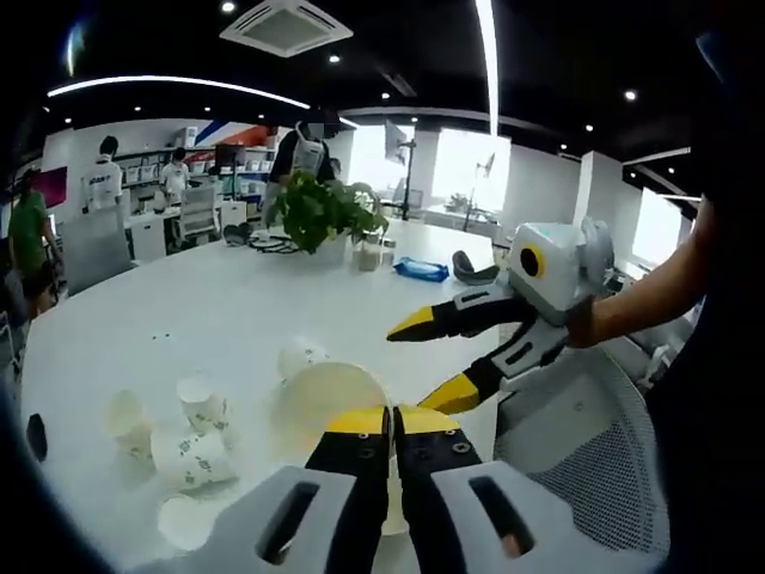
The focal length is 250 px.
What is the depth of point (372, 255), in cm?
83.5
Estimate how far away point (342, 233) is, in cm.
81.2
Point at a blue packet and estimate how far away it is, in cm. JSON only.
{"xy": [410, 268], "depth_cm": 81.9}
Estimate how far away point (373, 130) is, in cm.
529.6
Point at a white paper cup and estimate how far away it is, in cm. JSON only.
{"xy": [301, 353], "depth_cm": 32.1}
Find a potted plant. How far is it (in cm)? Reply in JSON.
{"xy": [317, 212], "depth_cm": 68.5}
